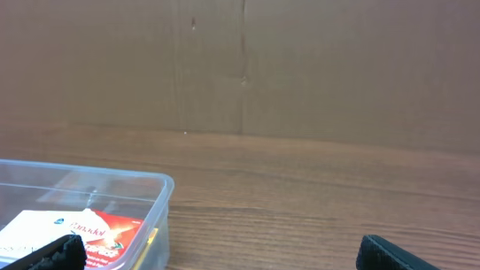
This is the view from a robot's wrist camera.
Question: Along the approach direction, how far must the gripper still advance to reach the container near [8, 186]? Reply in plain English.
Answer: Roughly 22.5 cm.

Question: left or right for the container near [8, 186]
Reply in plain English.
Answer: Left, I think.

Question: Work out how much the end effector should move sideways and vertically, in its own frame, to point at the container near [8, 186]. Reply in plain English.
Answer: You'd move 25.9 cm to the left and 12.0 cm down.

